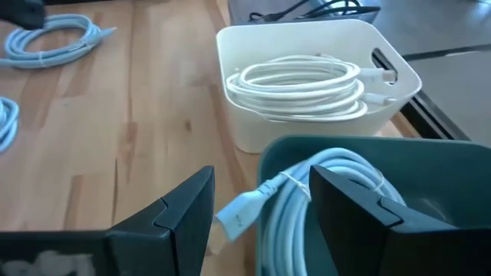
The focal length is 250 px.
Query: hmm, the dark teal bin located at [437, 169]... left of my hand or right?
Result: right
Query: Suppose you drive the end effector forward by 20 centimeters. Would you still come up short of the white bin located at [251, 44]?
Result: yep
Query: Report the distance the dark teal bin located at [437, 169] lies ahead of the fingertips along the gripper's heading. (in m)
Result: ~0.097 meters
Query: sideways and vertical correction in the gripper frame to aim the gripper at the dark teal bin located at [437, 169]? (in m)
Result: 0.159 meters to the right, then 0.047 meters down
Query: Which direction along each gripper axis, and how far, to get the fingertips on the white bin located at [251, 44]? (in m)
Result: 0.003 meters to the left, then 0.054 meters up, then 0.236 meters forward
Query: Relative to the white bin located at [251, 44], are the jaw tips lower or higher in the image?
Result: lower
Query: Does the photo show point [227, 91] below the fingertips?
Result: nope
